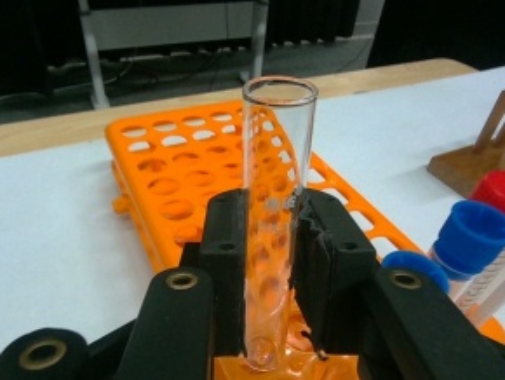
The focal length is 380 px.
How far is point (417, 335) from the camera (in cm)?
4.9
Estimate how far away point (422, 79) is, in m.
0.55
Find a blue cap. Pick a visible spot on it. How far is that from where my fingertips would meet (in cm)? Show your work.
Where the fingertips would meet: at (269, 231), depth ≈ 11.2 cm
Blue cap: at (478, 232), depth ≈ 10.1 cm
Ahead = object depth - fingertip depth = 10.1 - 11.2 = -1.1 cm
Right of the fingertips ≈ 5.5 cm
Down from the fingertips ≈ 0.0 cm
Total distance = sqrt(ahead^2 + right^2 + down^2) = sqrt((-1.1)^2 + 5.5^2 + 0.0^2) = 5.6 cm
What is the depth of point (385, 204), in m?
0.30
